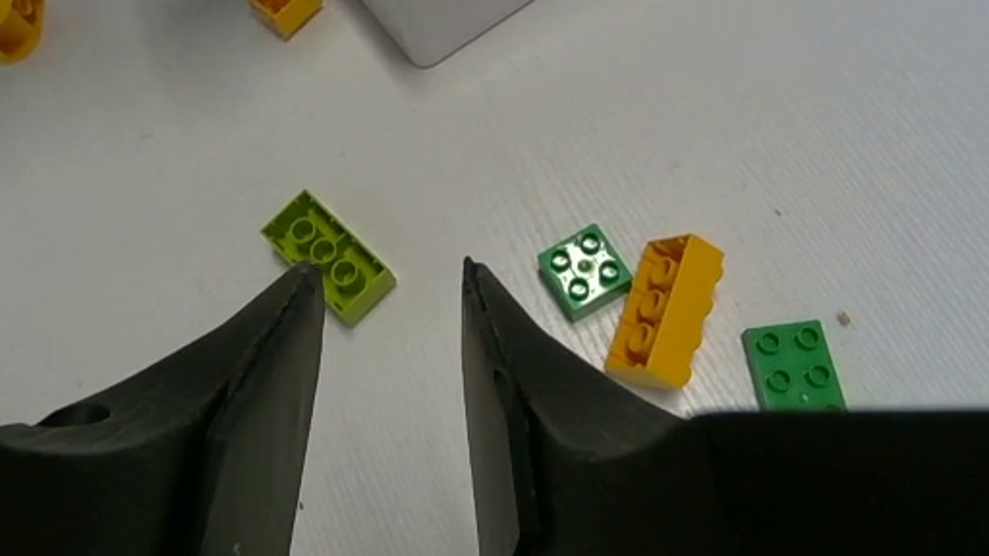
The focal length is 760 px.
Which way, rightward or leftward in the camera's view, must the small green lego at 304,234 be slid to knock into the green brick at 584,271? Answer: Rightward
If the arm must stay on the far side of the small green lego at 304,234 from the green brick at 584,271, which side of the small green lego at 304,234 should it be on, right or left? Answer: Left
